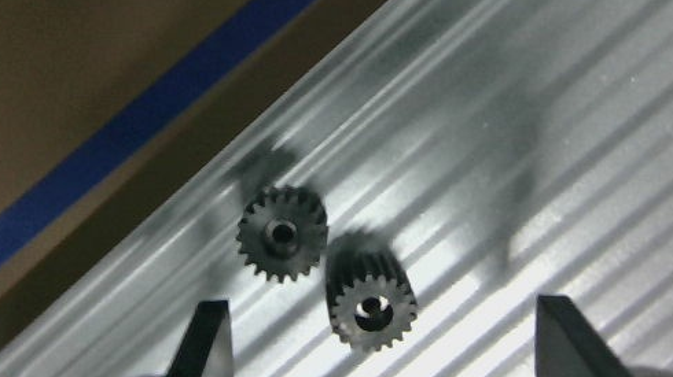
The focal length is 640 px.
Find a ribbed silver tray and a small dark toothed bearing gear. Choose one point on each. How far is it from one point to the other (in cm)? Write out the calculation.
Ribbed silver tray: at (545, 118), depth: about 15.9 cm
Small dark toothed bearing gear: at (283, 225), depth: about 15.2 cm
Gap across the image: about 7.0 cm
Depth gap = 15.9 - 15.2 = 0.7 cm
Distance = sqrt(gap across the image^2 + depth gap^2) = sqrt(7.0^2 + 0.7^2) = 7.0 cm
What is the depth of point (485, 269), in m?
0.17
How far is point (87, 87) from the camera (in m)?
0.16
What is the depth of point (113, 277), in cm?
15.7
